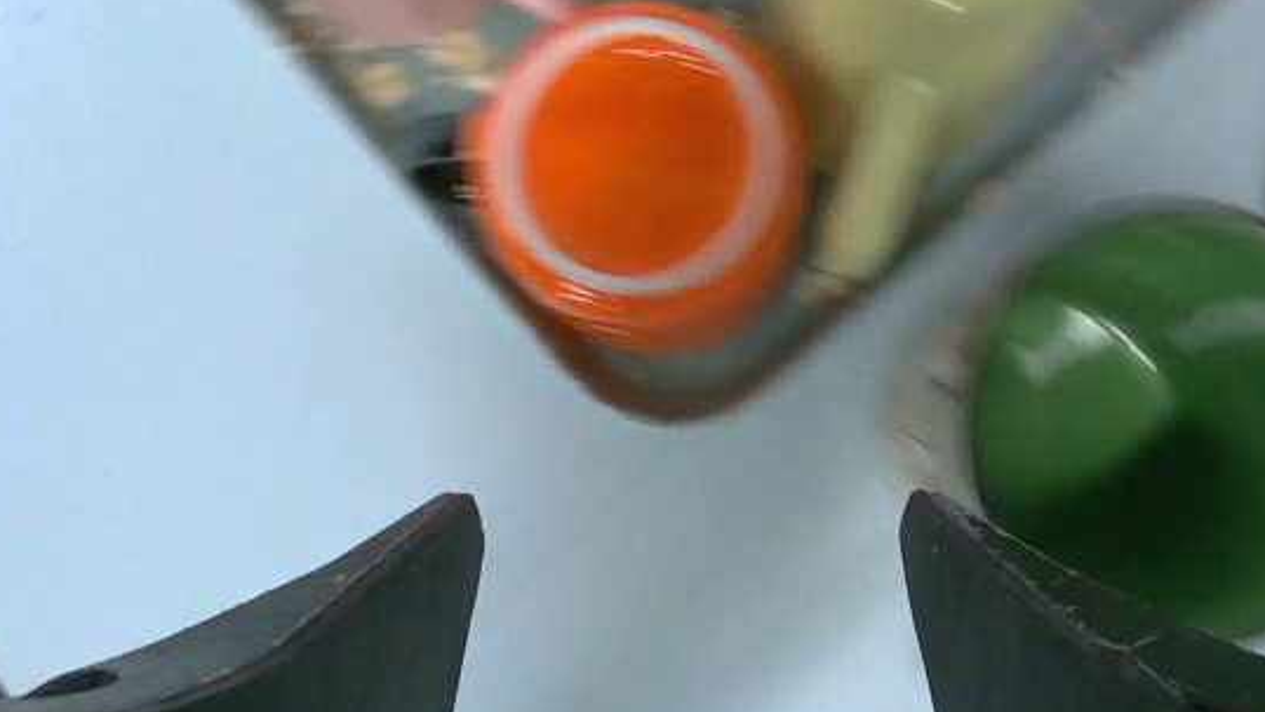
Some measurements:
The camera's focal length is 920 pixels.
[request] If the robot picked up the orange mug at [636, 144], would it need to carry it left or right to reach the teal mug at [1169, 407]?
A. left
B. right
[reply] B
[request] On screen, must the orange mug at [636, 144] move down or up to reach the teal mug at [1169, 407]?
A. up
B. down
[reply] B
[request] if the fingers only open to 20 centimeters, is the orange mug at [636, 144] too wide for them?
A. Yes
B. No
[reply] B
